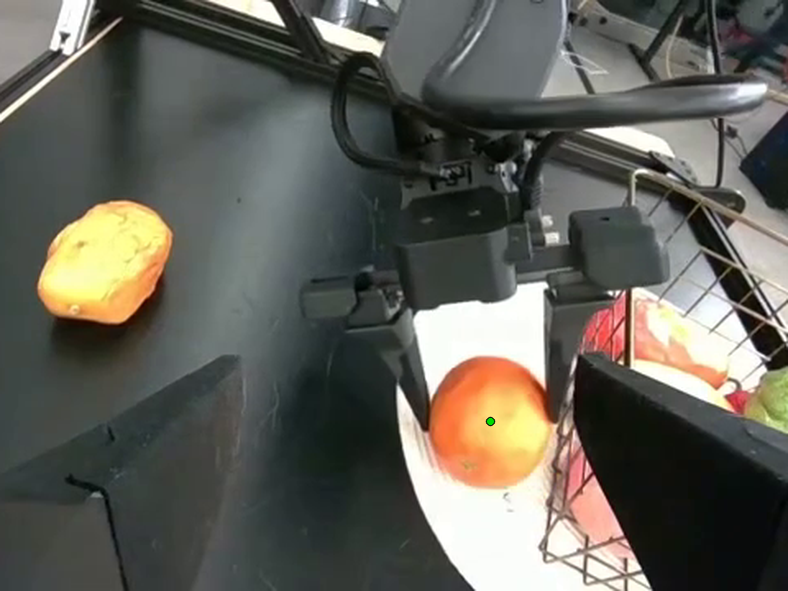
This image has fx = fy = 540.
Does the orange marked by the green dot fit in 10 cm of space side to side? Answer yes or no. Yes.
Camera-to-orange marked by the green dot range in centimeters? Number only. 28.0
